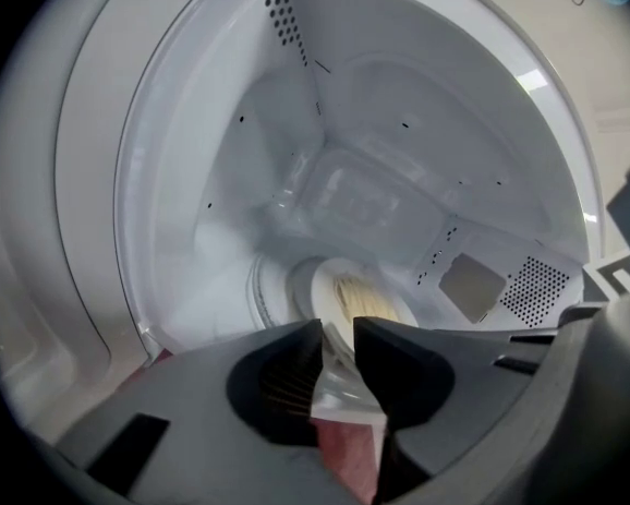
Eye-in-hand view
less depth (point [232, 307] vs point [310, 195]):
Point [232, 307].
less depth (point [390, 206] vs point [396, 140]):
Point [396, 140].
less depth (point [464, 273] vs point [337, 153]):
Point [464, 273].
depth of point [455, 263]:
8.3 inches.
